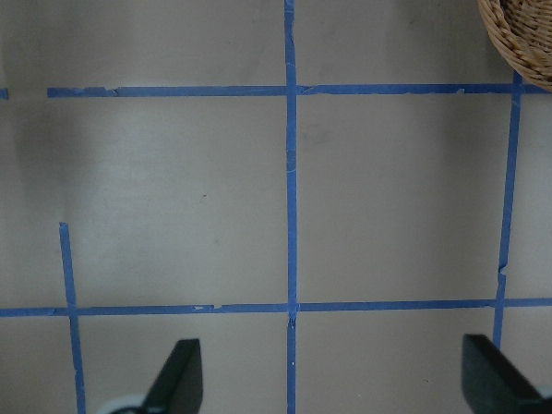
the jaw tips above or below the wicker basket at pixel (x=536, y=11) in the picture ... below
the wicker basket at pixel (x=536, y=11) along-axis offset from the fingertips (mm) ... 288
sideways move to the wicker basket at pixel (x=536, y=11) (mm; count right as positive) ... 224
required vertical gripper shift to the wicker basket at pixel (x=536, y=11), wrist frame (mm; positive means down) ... -206
